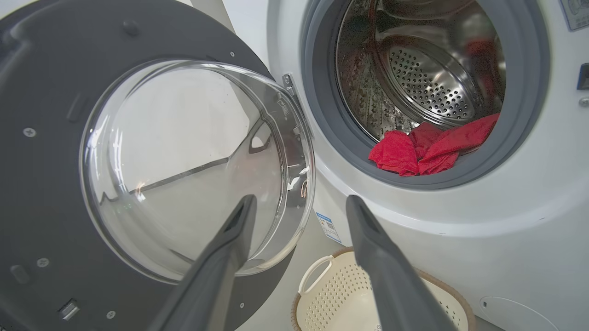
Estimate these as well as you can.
farther from lens, the spot at pixel x=83, y=212 or the spot at pixel x=369, y=196: spot at pixel x=369, y=196
the spot at pixel x=200, y=95 z-depth (millimetres): 252
viewer distance to the spot at pixel x=162, y=273 (millimetres): 215
range to the spot at pixel x=194, y=36 (millimetres): 284
